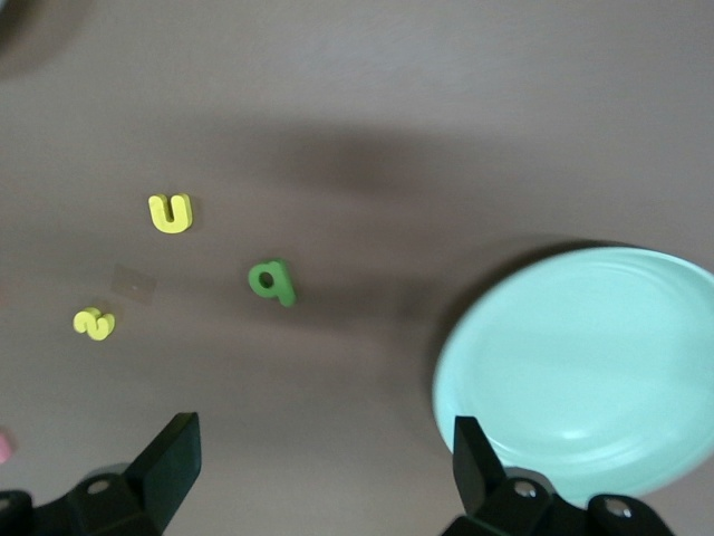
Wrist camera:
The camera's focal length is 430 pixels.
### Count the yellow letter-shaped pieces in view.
There are two yellow letter-shaped pieces.

### checking depth order, pixel (404, 271) or pixel (311, 414) nearer the camera?
pixel (404, 271)

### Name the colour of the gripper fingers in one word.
Black

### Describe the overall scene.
A plain greyish surface holds a few small, colourful letter-shaped pieces on the left and a large, round, pale mint-green dish on the right. Two black gripper fingers reach in from the bottom edge, and soft shadows fall across the surface. A bit of something pink shows at the left edge.

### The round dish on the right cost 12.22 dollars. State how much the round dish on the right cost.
The round dish cost 12.22 dollars.

